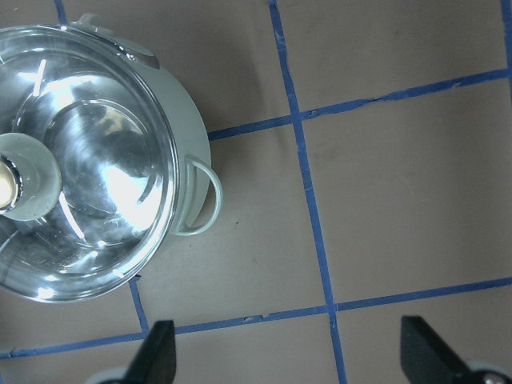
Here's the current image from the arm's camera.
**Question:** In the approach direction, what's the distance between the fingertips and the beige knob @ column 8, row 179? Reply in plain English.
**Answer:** The beige knob @ column 8, row 179 lies ahead of the gripper tips, along the gripper axis, by 106 millimetres.

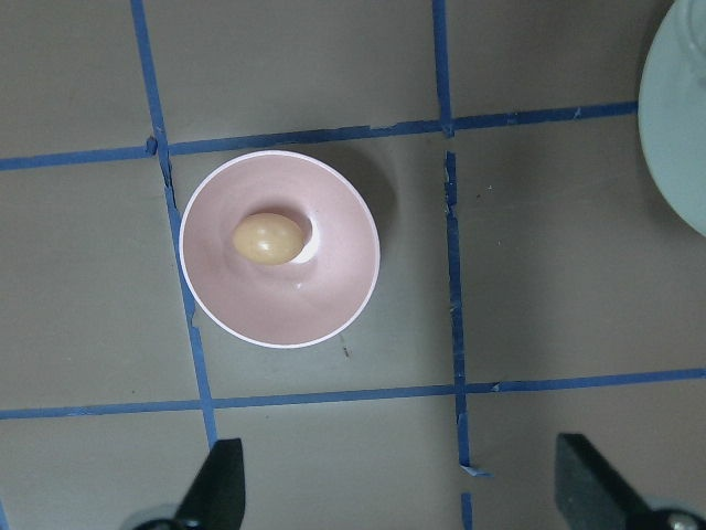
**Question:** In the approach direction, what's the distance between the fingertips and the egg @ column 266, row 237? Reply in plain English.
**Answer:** The egg @ column 266, row 237 lies ahead of the gripper tips, along the gripper axis, by 246 millimetres.

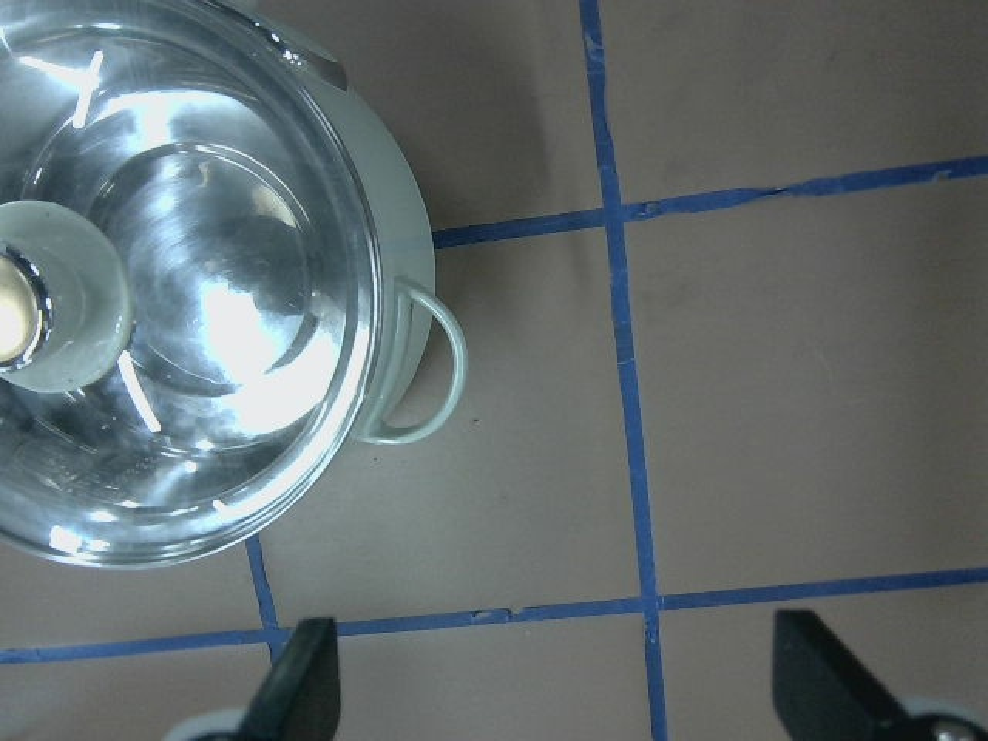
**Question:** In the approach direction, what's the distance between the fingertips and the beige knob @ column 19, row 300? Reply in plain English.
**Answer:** The beige knob @ column 19, row 300 lies ahead of the gripper tips, along the gripper axis, by 77 millimetres.

